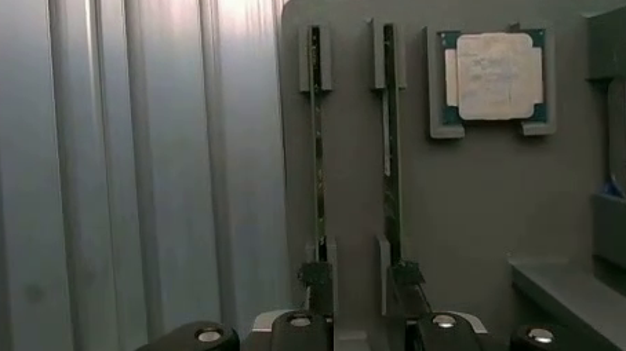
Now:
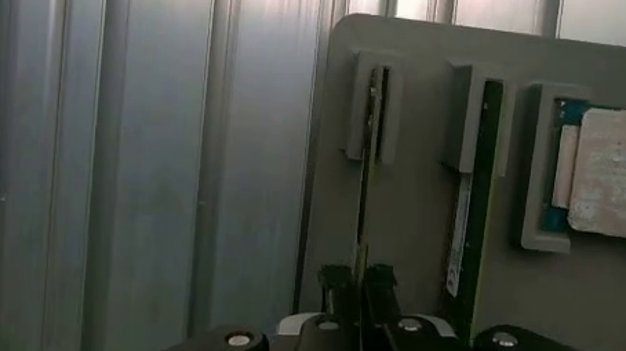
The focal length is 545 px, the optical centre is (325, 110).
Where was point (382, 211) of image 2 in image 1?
[336, 131]
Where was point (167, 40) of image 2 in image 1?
[171, 40]
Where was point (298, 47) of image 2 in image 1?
[261, 30]
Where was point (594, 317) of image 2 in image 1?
[497, 182]
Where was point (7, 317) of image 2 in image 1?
[88, 251]
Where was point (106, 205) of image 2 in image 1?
[146, 161]
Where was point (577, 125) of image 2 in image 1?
[454, 49]
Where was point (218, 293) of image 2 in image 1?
[233, 210]
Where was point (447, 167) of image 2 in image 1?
[374, 92]
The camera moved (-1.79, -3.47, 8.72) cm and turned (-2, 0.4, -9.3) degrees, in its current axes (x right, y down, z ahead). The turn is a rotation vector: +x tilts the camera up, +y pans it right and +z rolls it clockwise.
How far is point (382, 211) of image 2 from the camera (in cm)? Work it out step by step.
Same point in image 1: (336, 131)
Lens distortion: small
Corrected for the turn = (336, 131) rotated by (2, -0.4, 9.3) degrees = (330, 113)
Disparity in y = 113 - 211 = -98 px
Pixels from centre = 113 - 110 = 3 px
Depth = (focal length * move down - pixels from centre * move ahead) / disparity = (545 * (-3.47) - 3 * 8.72) / (-98) = (-1891.15 - 26.16) / (-98) = -1917.31 / (-98) = 19.6 cm
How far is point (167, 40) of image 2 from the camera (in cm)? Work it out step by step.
Same point in image 1: (171, 40)
Lens distortion: small
Corrected for the turn = (171, 40) rotated by (2, -0.4, 9.3) degrees = (181, -4)
Disparity in y = -4 - 40 = -44 px
Pixels from centre = -4 - 110 = -114 px
Depth = (focal length * move down - pixels from centre * move ahead) / disparity = (545 * (-3.47) - (-114) * 8.72) / (-44) = (-1891.15 - (-994.08)) / (-44) = -897.07 / (-44) = 20.4 cm
